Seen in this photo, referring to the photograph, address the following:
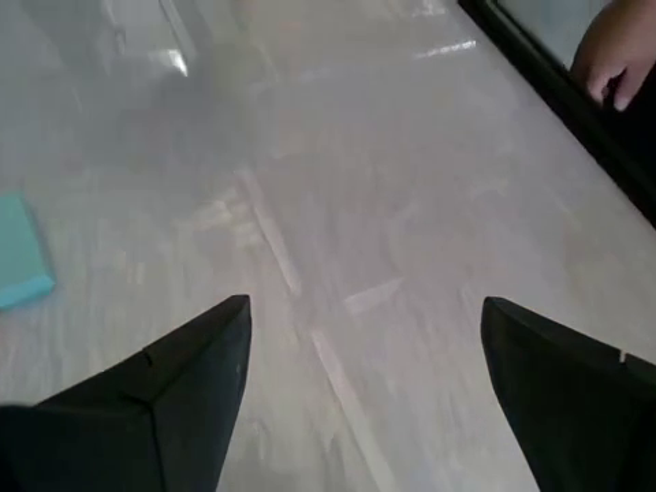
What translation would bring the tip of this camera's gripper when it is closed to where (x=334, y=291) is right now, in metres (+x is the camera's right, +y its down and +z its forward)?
(-0.005, 0.008, 0.147)

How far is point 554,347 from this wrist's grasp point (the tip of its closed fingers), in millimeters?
44

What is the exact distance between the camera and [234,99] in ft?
1.051

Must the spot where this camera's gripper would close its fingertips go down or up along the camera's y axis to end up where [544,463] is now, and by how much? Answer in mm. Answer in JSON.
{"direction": "down", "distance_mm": 22}

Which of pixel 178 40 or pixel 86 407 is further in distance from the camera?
pixel 178 40

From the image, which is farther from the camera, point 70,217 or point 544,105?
point 544,105

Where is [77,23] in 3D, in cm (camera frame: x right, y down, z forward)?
(-19.5, -17.3, 33.9)

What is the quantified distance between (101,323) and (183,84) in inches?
7.24

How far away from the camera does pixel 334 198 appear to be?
0.289 metres

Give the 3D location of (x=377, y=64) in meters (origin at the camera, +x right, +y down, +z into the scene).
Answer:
(0.040, -0.147, 0.360)

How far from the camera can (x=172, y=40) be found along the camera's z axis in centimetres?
34.3

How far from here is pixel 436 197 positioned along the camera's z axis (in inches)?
11.82

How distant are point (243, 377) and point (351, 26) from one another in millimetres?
357

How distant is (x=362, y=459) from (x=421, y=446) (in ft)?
0.101

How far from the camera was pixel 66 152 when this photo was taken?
0.280 m

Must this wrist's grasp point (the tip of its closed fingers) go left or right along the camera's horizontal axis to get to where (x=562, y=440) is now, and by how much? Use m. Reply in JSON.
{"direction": "right", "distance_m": 0.032}

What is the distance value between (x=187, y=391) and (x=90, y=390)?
0.044ft

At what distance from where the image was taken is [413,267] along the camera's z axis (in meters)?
0.271

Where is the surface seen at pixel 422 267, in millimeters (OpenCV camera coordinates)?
(58, 13, 272)

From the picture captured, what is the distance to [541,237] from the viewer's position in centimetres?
29.5

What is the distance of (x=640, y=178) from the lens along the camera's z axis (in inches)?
12.56

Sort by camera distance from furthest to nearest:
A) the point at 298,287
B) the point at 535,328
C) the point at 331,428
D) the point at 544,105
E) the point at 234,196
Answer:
the point at 544,105 → the point at 234,196 → the point at 298,287 → the point at 331,428 → the point at 535,328

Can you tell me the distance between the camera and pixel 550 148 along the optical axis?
33.7 centimetres

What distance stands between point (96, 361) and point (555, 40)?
0.420 metres

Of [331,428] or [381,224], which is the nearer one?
[331,428]

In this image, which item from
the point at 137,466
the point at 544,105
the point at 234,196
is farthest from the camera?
the point at 544,105

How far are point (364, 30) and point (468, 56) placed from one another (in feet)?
0.301
